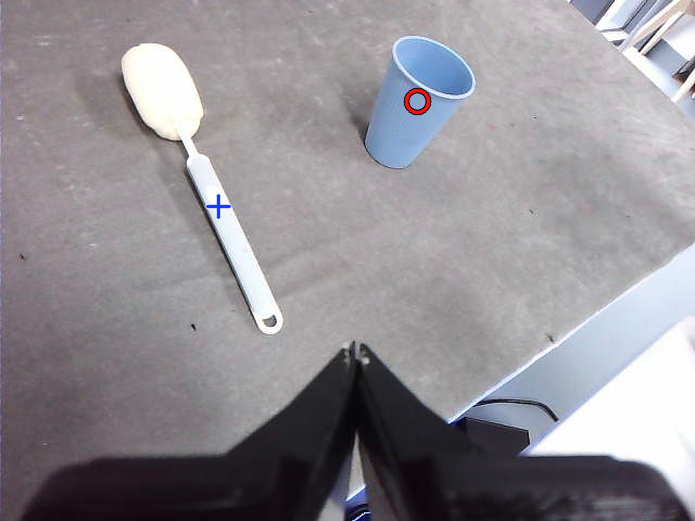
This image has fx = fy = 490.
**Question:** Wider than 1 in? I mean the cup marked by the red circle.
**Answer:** Yes.

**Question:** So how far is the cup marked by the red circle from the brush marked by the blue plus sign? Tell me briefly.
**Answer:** I get 7.8 in.

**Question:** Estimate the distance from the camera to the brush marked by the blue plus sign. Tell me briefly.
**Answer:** Depth: 15.6 in.

